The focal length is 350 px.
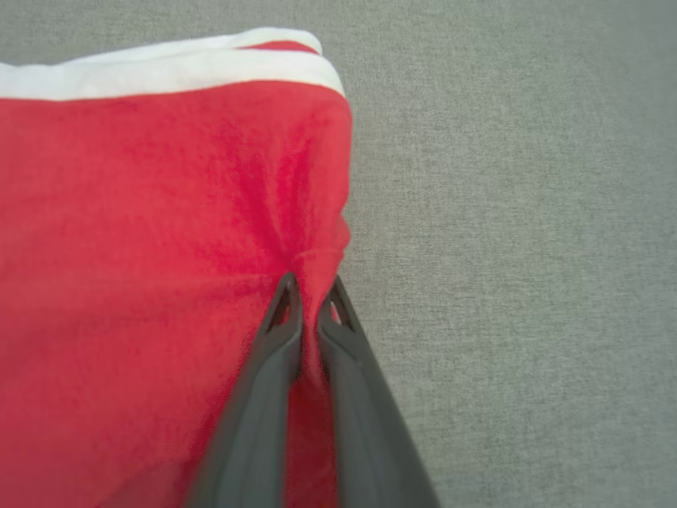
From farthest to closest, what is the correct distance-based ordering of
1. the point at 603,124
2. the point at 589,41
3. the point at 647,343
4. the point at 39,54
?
the point at 589,41 → the point at 603,124 → the point at 647,343 → the point at 39,54

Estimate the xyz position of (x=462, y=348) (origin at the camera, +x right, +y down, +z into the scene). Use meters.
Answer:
(0.050, 0.039, 0.149)

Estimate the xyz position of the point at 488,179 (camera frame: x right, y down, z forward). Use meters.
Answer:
(0.070, -0.035, 0.173)

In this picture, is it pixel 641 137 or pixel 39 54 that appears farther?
pixel 641 137

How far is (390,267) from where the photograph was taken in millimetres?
150

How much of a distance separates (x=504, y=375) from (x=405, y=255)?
6.3 centimetres

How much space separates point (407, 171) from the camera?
0.538 ft

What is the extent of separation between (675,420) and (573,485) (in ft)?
0.202

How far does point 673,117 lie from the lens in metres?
0.214

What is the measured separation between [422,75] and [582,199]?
0.100 metres

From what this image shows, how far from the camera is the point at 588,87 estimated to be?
0.207 metres

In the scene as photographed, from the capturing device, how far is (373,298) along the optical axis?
0.474ft

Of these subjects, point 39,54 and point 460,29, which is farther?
point 460,29

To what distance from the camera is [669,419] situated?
16.5cm

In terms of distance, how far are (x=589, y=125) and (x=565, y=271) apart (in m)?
0.087

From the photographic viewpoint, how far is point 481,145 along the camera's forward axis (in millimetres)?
177

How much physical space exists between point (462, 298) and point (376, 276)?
0.126 ft

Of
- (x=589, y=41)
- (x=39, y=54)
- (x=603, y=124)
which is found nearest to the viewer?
(x=39, y=54)

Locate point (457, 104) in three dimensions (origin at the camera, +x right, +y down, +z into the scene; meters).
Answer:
(0.059, -0.075, 0.182)

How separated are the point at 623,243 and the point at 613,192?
1.05 inches

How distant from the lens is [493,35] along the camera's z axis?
0.205 metres

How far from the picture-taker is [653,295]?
17.7 centimetres

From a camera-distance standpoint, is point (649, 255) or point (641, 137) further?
point (641, 137)
